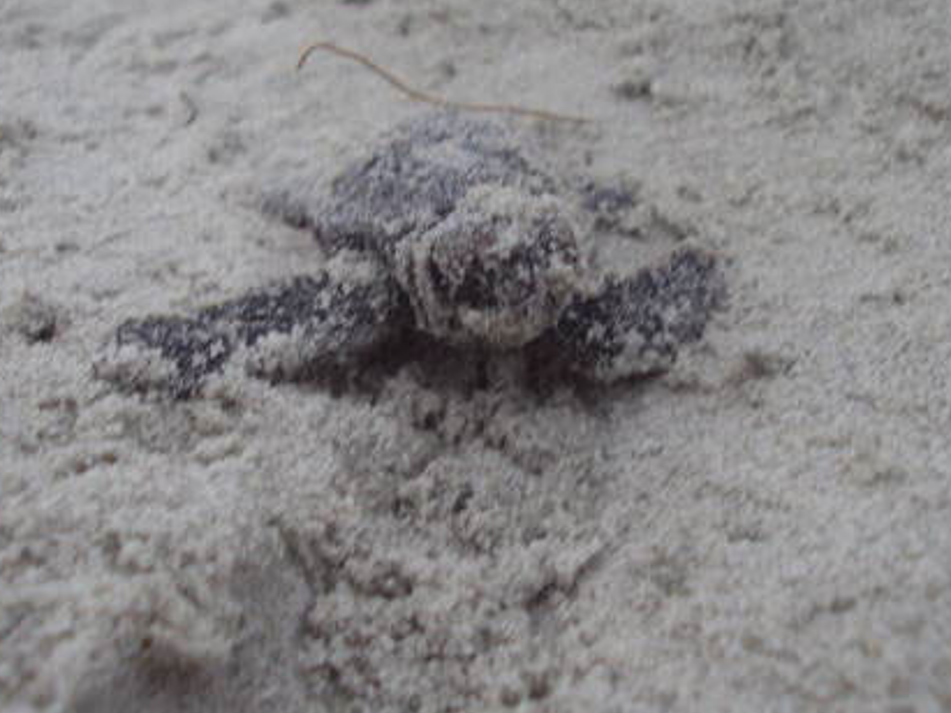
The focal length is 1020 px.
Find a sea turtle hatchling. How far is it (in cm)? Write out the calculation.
Pixel: (436, 278)
Endpoints: (116, 329), (709, 255)
Apparent span = sqrt((709 - 116)**2 + (329 - 255)**2) = 598 px
Physical span ~ 6.5 cm
Depth = focal length * physical span / apparent span = 1020 * 6.5 / 598 = 11.1 cm
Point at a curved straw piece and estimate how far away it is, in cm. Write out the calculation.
Pixel: (431, 98)
Endpoints: (299, 54), (588, 121)
Apparent span = sqrt((588 - 299)**2 + (121 - 54)**2) = 297 px
Physical span ~ 4.3 cm
Depth = focal length * physical span / apparent span = 1020 * 4.3 / 297 = 14.8 cm
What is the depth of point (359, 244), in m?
0.117
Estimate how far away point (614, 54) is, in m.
0.152
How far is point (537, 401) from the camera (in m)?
0.113
